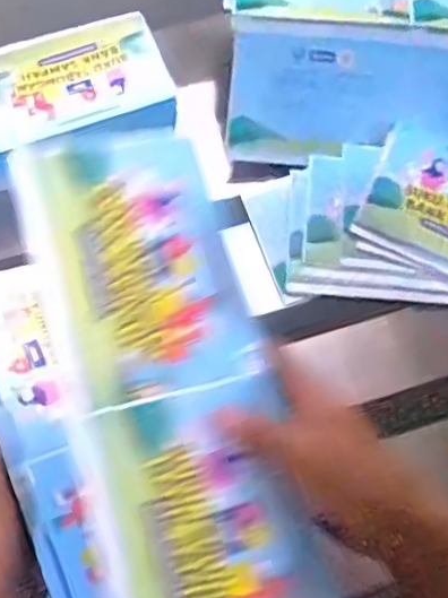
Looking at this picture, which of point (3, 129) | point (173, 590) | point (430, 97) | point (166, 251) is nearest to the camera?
point (173, 590)

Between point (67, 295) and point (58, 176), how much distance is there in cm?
7.3

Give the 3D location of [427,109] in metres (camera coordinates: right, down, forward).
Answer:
(0.181, -0.172, 0.604)

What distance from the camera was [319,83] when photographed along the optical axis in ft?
1.936

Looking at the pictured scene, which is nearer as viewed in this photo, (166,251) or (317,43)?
(166,251)

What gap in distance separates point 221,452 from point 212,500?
2.5 cm

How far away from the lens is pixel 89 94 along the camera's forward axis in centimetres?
57.3

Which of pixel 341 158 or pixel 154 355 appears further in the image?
pixel 341 158

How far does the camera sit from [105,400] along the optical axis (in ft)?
1.144

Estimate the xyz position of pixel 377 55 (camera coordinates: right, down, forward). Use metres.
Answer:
(0.134, -0.215, 0.587)

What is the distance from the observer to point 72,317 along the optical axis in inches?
14.04

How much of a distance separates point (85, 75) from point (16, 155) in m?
0.244

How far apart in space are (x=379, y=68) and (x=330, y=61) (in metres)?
0.044

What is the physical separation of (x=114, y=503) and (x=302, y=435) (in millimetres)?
110

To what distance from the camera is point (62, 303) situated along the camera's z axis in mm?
356

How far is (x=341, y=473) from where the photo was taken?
15.04 inches

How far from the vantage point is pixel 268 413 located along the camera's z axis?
37.9cm

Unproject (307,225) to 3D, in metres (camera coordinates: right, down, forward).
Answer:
(0.071, -0.065, 0.585)

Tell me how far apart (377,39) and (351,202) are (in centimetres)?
14.5

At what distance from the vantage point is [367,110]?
60.3 centimetres

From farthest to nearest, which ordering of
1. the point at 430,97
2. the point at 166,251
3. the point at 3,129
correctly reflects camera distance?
the point at 430,97 > the point at 3,129 > the point at 166,251

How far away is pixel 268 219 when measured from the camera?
1.936 feet

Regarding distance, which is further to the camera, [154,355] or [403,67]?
[403,67]
